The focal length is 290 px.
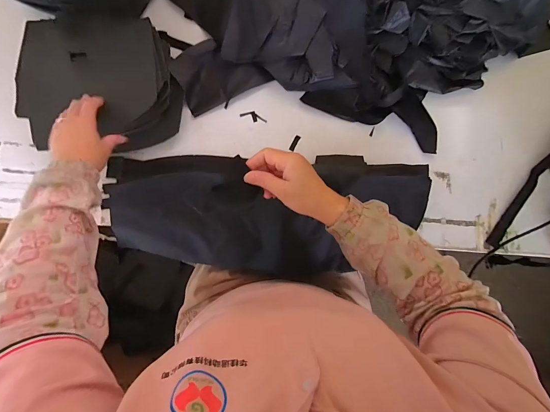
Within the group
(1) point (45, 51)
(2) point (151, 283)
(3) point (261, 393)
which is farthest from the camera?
(2) point (151, 283)

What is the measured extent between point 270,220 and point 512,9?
566 millimetres

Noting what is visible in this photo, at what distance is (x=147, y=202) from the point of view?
56.4 centimetres

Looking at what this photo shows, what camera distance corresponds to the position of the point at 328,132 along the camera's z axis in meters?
0.56

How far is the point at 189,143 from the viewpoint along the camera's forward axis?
0.57m

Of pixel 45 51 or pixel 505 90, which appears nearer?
pixel 45 51

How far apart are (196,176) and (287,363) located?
1.213 feet

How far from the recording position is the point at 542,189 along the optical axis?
570 mm

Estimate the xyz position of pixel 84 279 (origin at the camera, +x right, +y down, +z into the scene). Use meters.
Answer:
(-0.235, 0.090, 0.360)

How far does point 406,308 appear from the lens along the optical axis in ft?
1.25

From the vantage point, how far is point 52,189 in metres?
0.38

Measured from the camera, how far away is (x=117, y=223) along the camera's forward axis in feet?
1.83

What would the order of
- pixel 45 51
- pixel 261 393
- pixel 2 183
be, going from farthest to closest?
pixel 2 183, pixel 45 51, pixel 261 393

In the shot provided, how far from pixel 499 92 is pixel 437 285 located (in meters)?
0.47

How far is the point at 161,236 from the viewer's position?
1.882 ft

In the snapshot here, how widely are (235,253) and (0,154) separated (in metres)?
0.49

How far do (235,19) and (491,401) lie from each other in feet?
2.10

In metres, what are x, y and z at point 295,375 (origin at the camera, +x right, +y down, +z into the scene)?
(0.019, 0.155, 0.266)

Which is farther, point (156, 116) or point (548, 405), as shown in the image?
point (156, 116)

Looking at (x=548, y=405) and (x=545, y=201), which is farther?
(x=545, y=201)

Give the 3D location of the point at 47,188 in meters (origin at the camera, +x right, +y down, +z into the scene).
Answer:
(-0.300, -0.023, 0.387)

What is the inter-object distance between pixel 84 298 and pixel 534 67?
868mm

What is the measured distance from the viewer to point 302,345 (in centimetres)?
30.0
